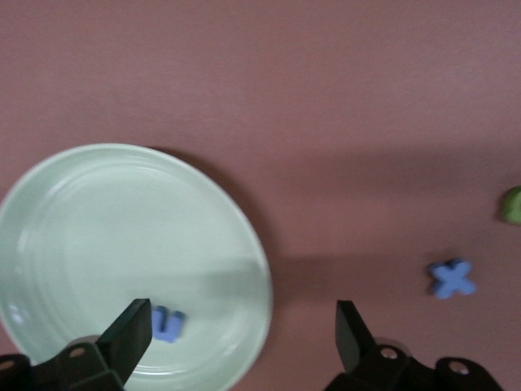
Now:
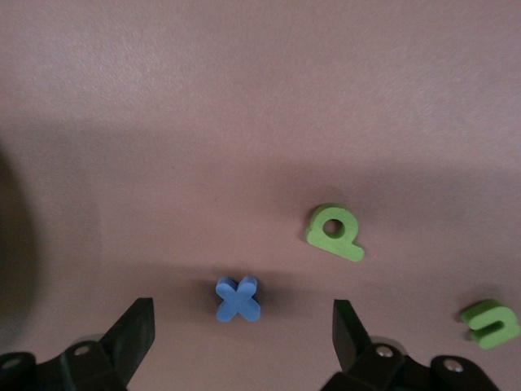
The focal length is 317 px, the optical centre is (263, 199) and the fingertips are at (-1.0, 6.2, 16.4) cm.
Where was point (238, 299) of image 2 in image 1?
[454, 278]
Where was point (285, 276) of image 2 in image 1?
[492, 254]
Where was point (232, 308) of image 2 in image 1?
[450, 286]
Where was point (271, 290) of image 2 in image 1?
[479, 267]
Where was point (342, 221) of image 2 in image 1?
out of view
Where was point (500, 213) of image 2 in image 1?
out of view
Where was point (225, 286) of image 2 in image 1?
[442, 269]
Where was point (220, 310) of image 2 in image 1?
[438, 290]
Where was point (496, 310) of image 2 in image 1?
out of view
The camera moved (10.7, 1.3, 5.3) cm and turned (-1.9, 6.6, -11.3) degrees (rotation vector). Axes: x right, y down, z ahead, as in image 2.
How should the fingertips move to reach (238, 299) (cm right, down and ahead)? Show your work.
Match in image 1: (454, 278)
Lens distortion: small
With the camera's turn undone = (454, 278) rotated by (1.9, -6.6, 11.3) degrees = (390, 293)
Disparity in x = 390 − 238 = 152 px
Pixels from centre = 390 − 263 = 127 px
Depth = (focal length × move right − pixels from centre × move ahead) ÷ disparity = (317 × 10.7 − 127 × 5.3) ÷ 152 = (3391.9 − 673.1) ÷ 152 = 2718.8 ÷ 152 = 17.9 cm
Right of the camera = (x − centre x) × depth ÷ focal length = (238 − 263) × 17.9 ÷ 317 = -1.4 cm
Down from the camera = (y − centre y) × depth ÷ focal length = (299 − 199) × 17.9 ÷ 317 = 5.6 cm
Offset = (right, down, depth) − fingertips = (-1.4, 5.6, 17.9) − (-1.0, 6.2, 16.4) = (-0.4, -0.6, 1.5) cm
Would closing now pinch that exact spot? no
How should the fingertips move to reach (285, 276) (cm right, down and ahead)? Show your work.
Match in image 1: (492, 254)
Lens distortion: small
With the camera's turn undone = (492, 254) rotated by (1.9, -6.6, 11.3) degrees = (427, 277)
Disparity in x = 427 − 285 = 142 px
Pixels from centre = 427 − 263 = 164 px
Depth = (focal length × move right − pixels from centre × move ahead) ÷ disparity = (317 × 10.7 − 164 × 5.3) ÷ 142 = (3391.9 − 869.2) ÷ 142 = 2522.7 ÷ 142 = 17.8 cm
Right of the camera = (x − centre x) × depth ÷ focal length = (285 − 263) × 17.8 ÷ 317 = 1.2 cm
Down from the camera = (y − centre y) × depth ÷ focal length = (276 − 199) × 17.8 ÷ 317 = 4.3 cm
Offset = (right, down, depth) − fingertips = (1.2, 4.3, 17.8) − (-1.0, 6.2, 16.4) = (2.2, -1.9, 1.4) cm
Would closing now pinch that exact spot? maybe
